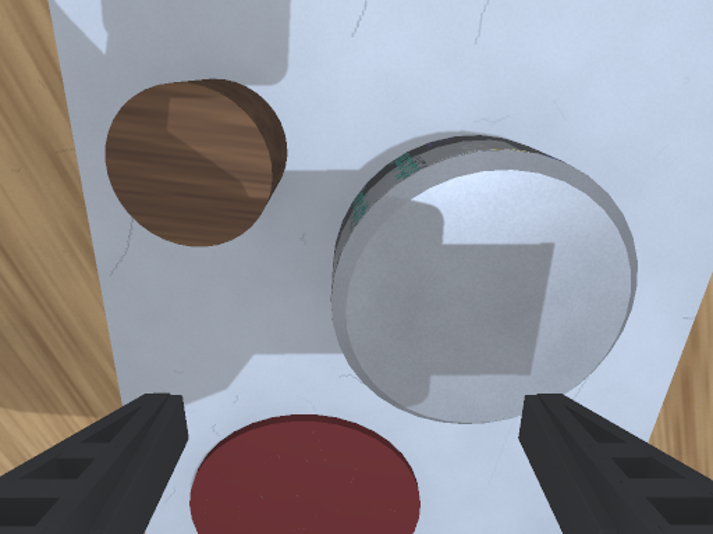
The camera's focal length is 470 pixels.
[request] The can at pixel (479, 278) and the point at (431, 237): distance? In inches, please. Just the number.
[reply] 0.7
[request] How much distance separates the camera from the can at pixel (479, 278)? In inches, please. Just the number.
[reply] 4.9
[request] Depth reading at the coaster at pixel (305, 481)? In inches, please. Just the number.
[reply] 7.6
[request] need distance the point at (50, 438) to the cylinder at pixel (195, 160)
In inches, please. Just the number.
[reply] 5.7
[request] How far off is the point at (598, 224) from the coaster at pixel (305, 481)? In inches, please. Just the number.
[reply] 5.8
